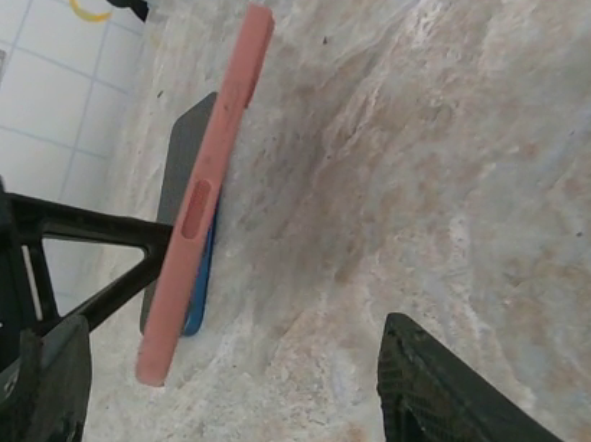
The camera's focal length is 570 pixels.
**Question:** Is the case near (205, 190) on the gripper's right or left side? Reply in plain English.
**Answer:** Looks like left.

**Question:** right of the claw: the phone near (173, 160)? Write 1 for yes and 0 for no.
**Answer:** 0

**Question:** Distance the end effector must still advance to draw even with the case near (205, 190)? (Unit: centimetres) Roughly is fine. Reply in plain English.
**Answer:** Close to 10 centimeters.

